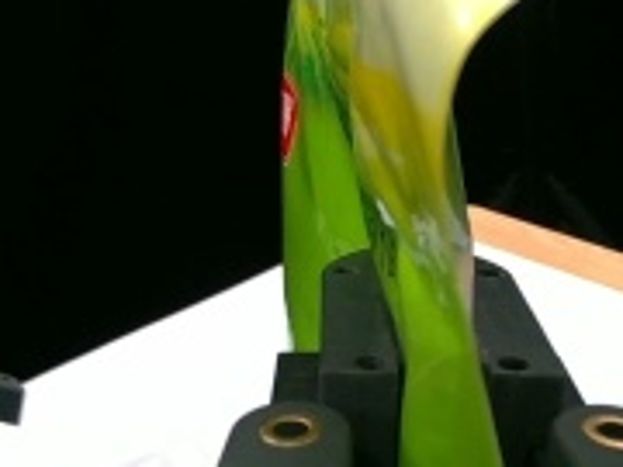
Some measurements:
how about the spot at pixel (597, 385), is it farther than 20 centimeters from the camera
(yes/no)
=> yes
What depth would a depth sensor at the camera report for the spot at pixel (102, 247)? Tell me briefly.
=> 107.3 centimeters, roughly.
closest to cam between the spot at pixel (164, 122) and the spot at pixel (614, 454)? Answer in a sentence.
=> That's the spot at pixel (614, 454).
Relative to the camera, is the spot at pixel (147, 212) nearer than the spot at pixel (517, 153)? (yes/no)
=> yes
Please tell me the depth of the spot at pixel (112, 295) as seen from the camera. Tell me briefly.
=> About 109.5 centimeters from the camera.
